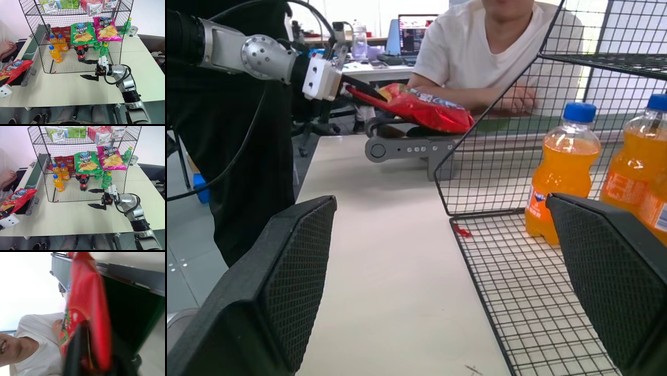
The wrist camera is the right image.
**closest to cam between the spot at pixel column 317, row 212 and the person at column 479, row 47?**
The nearer to the camera, of the spot at pixel column 317, row 212 and the person at column 479, row 47, is the spot at pixel column 317, row 212.

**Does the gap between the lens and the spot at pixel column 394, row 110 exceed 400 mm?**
Yes.

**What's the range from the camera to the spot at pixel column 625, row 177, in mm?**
Seen from the camera, the spot at pixel column 625, row 177 lies at a depth of 366 mm.

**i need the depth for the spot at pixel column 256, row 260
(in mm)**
From the viewpoint of this photo, the spot at pixel column 256, row 260 is 63 mm away.

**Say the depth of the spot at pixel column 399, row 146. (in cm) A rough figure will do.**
The camera sees the spot at pixel column 399, row 146 at a depth of 47 cm.

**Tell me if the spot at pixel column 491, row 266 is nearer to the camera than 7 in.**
No.

